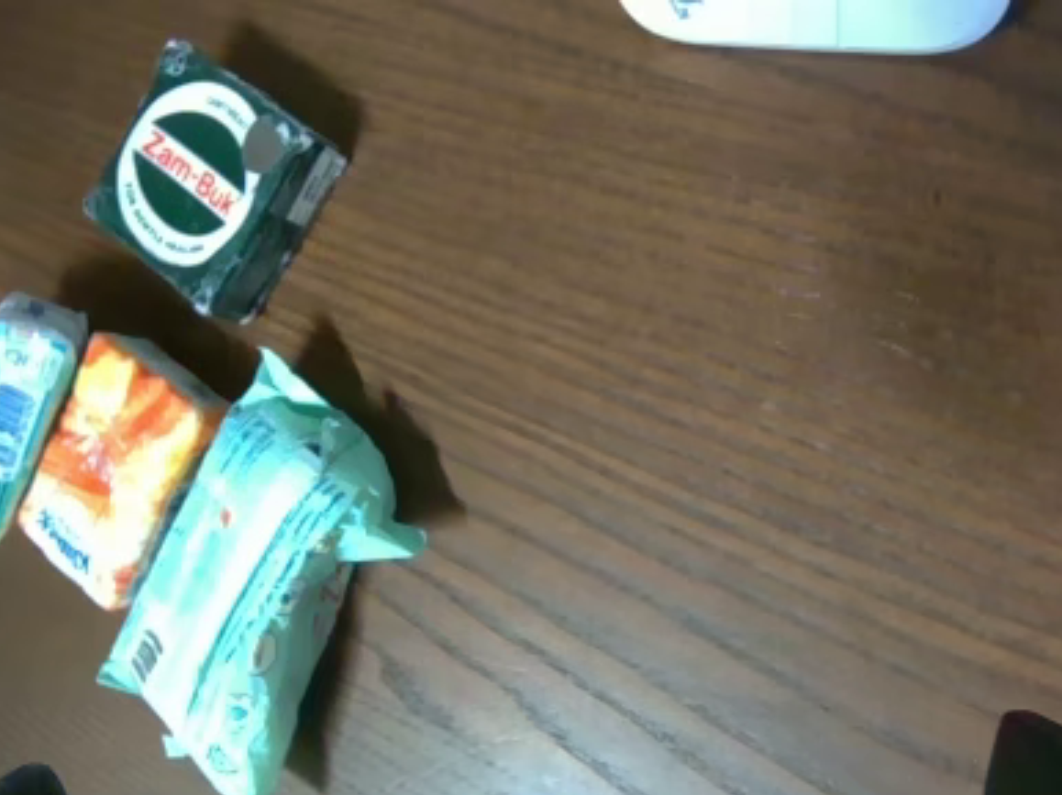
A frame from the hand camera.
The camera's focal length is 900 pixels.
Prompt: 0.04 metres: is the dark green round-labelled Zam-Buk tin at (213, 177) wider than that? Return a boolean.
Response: true

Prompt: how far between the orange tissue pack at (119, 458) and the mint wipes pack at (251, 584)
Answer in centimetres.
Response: about 6.5 centimetres

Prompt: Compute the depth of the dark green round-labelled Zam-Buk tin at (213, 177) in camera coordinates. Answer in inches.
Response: about 10.6 inches

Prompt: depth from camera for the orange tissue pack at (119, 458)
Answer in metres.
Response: about 0.272 metres

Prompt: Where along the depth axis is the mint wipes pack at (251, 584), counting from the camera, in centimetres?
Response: about 24.7 centimetres

